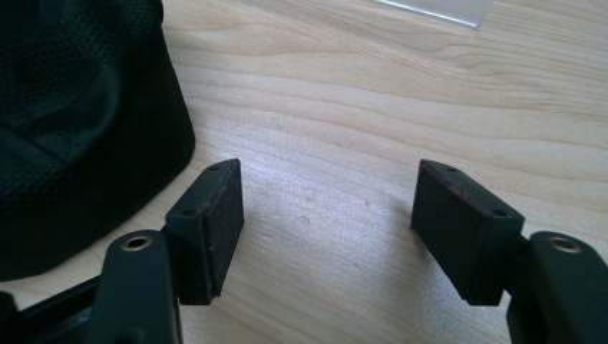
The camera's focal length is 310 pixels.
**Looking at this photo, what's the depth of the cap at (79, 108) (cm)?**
8.5 cm

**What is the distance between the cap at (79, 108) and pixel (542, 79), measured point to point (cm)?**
18.7 cm

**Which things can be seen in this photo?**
A dark fabric item that looks like a cap, a clear flat piece at the top edge, a wooden surface and two black gripper jaws.

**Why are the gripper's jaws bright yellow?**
They aren't; they're black.

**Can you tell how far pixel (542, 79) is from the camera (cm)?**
14.7 cm

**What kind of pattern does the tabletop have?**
Pale wood grain

